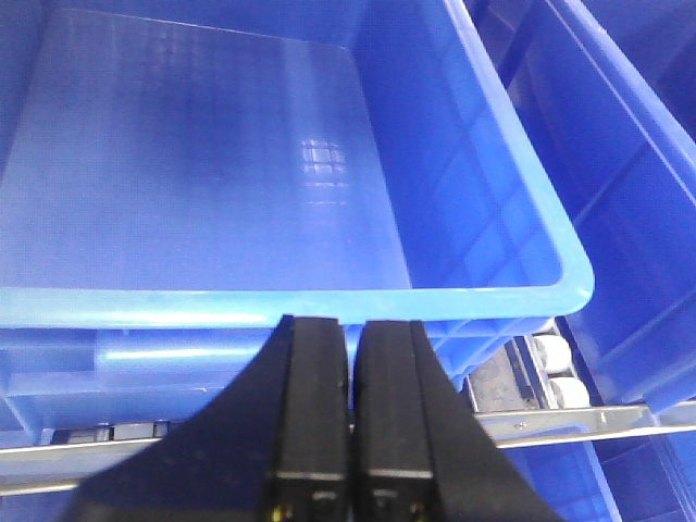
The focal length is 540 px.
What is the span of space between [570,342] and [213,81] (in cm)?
39.4

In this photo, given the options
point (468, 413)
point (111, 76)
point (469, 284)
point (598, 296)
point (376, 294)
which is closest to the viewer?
point (468, 413)

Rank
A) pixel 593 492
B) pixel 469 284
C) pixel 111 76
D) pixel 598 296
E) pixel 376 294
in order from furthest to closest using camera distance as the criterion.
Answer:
pixel 593 492, pixel 111 76, pixel 598 296, pixel 469 284, pixel 376 294

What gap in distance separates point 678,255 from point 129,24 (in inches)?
20.25

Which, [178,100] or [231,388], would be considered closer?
[231,388]

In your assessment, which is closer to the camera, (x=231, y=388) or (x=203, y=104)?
(x=231, y=388)

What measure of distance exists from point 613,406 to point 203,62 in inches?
18.41

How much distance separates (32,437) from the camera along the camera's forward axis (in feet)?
0.92

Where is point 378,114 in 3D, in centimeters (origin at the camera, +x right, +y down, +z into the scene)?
(4.1, -11.5, 50.4)

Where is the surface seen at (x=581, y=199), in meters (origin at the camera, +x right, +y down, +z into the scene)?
(0.193, -0.030, 0.423)

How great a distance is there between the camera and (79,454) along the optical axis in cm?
30.4

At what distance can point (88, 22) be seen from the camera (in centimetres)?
52.5

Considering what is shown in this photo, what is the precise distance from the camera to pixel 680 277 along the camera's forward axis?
1.104 feet

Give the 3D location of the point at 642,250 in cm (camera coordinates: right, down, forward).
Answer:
(20.7, 0.9, 36.5)

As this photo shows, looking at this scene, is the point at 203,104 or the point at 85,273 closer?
the point at 85,273

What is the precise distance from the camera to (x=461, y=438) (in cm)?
8.0

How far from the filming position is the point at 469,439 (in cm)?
8.0

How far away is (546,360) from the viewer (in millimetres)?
408

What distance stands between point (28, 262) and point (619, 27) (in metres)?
0.69

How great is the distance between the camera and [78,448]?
29.6 centimetres

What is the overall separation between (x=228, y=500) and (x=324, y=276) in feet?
1.12

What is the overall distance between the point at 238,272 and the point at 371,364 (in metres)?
0.30

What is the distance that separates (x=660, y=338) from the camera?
0.36m
